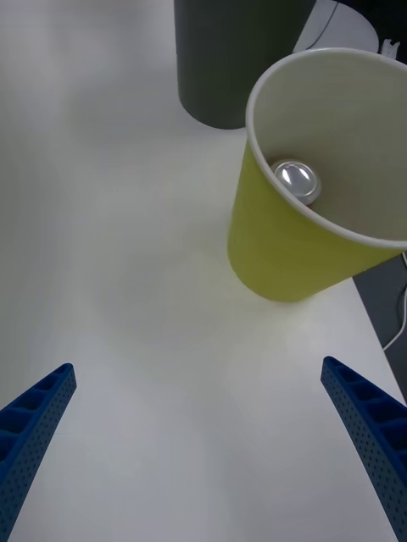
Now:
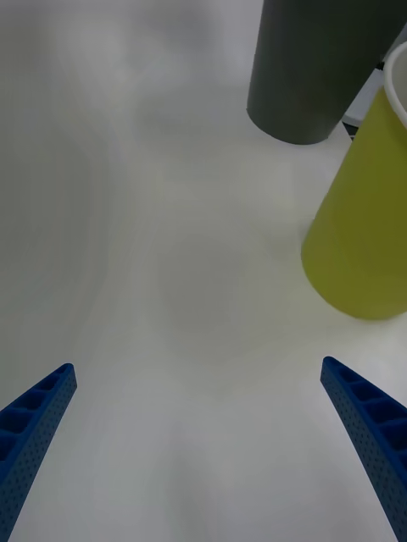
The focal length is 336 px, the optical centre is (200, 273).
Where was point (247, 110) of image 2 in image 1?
[178, 96]
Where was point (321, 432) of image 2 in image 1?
[240, 406]
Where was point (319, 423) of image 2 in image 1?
[238, 399]
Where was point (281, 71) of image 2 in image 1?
[197, 62]
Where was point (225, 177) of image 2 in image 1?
[155, 172]
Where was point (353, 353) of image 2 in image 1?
[271, 335]
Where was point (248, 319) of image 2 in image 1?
[176, 313]
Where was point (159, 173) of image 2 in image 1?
[90, 175]
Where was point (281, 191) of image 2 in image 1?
[211, 182]
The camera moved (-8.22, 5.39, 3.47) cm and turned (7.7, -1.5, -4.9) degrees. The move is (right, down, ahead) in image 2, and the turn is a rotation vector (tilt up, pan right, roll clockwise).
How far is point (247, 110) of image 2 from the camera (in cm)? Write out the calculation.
Same point in image 1: (178, 96)
Lens distortion: small
With the camera's turn undone = (178, 96) rotated by (-7.7, 1.5, 4.9) degrees = (200, 149)
Disparity in x = 200 - 247 = -47 px
Pixels from centre = 200 - 200 = 0 px
Depth = (focal length * move right - pixels from centre * move ahead) / disparity = (336 * (-8.22) - 0 * 3.47) / (-47) = (-2761.92 - 0) / (-47) = -2761.92 / (-47) = 58.8 cm
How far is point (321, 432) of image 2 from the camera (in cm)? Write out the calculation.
Same point in image 1: (240, 406)
Lens distortion: small
With the camera's turn undone = (240, 406) rotated by (-7.7, 1.5, 4.9) degrees = (238, 466)
Disparity in x = 238 - 321 = -83 px
Pixels from centre = 238 - 200 = 38 px
Depth = (focal length * move right - pixels from centre * move ahead) / disparity = (336 * (-8.22) - 38 * 3.47) / (-83) = (-2761.92 - 131.86) / (-83) = -2893.78 / (-83) = 34.9 cm
